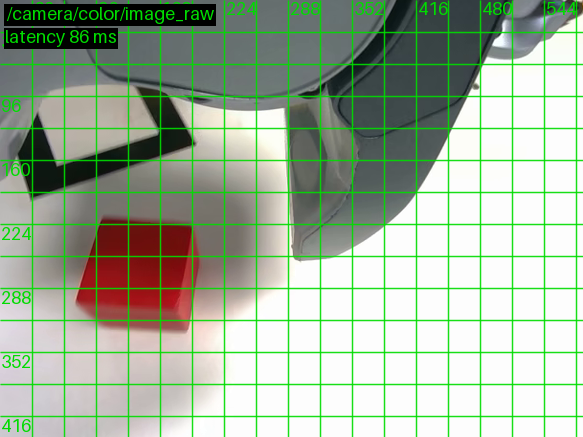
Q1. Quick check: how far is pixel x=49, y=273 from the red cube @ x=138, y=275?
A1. 6.8 centimetres

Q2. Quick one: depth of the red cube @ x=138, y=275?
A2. 15.7 centimetres

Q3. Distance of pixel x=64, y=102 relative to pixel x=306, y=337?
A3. 21.3 centimetres

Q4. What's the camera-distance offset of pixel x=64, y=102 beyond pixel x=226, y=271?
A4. 4.1 centimetres

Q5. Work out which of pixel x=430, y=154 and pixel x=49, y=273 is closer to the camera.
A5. Pixel x=430, y=154

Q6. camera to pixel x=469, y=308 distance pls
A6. 21.1 centimetres

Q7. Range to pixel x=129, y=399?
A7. 16.7 centimetres

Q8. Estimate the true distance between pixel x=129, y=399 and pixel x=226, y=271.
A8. 7.4 centimetres

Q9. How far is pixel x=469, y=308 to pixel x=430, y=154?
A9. 16.3 centimetres

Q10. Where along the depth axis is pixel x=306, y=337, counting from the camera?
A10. 19.1 centimetres

